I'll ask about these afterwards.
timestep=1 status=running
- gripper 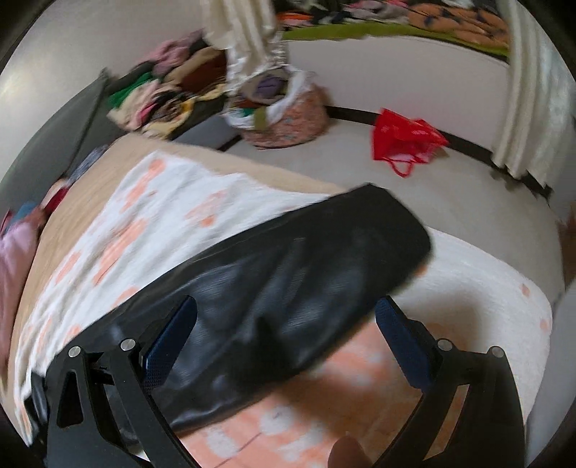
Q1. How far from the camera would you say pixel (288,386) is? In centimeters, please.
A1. Approximately 13.2 centimeters

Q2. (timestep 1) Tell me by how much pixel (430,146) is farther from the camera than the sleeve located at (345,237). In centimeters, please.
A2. Approximately 70.6 centimeters

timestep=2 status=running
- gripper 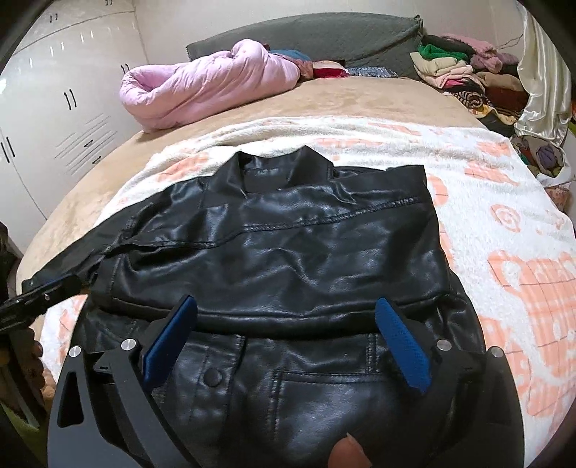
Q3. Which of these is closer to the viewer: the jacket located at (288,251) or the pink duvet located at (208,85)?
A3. The jacket

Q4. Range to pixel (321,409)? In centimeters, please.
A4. Approximately 12.0 centimeters

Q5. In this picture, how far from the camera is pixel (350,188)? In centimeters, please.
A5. Approximately 24.3 centimeters

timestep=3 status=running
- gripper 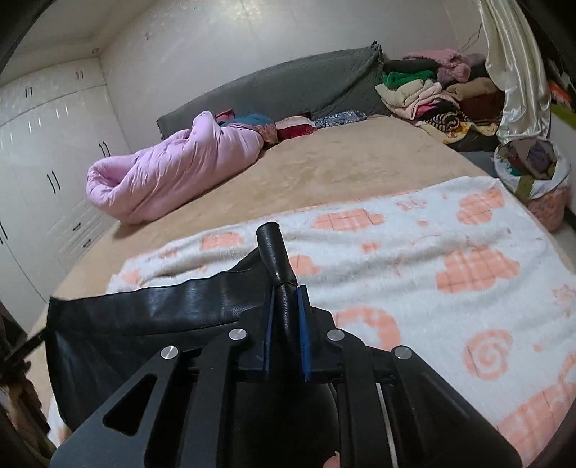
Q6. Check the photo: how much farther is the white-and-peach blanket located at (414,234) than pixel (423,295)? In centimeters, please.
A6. Approximately 8.6 centimeters

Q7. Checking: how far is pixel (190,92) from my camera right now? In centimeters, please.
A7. Approximately 172.5 centimeters

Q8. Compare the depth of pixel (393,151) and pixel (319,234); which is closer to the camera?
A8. Pixel (319,234)

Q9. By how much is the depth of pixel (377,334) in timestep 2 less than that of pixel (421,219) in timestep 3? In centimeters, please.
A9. 19.1 centimeters

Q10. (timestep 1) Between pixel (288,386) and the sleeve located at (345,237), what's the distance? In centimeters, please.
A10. Approximately 13.2 centimeters

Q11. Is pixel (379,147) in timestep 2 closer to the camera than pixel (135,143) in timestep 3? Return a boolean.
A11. True

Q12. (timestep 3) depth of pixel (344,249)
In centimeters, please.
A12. Approximately 34.6 centimeters

